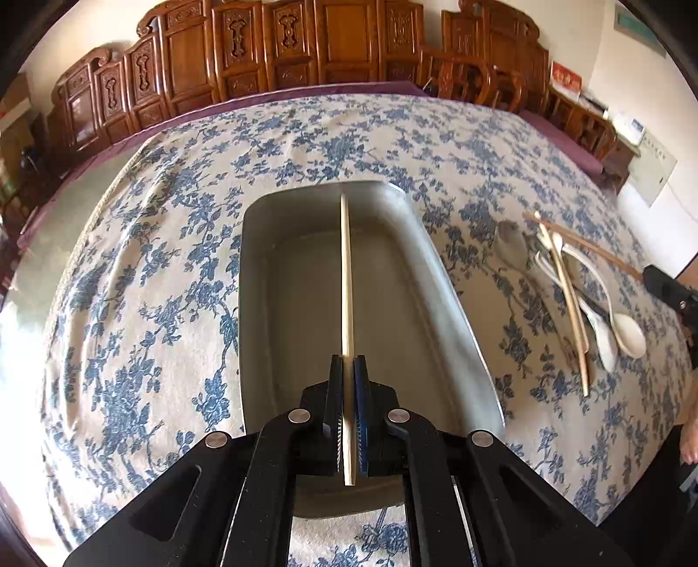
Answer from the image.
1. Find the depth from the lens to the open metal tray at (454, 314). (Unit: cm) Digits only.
14.7
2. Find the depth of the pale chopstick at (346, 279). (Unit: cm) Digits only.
14.7
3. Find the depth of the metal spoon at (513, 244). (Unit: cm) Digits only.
23.3
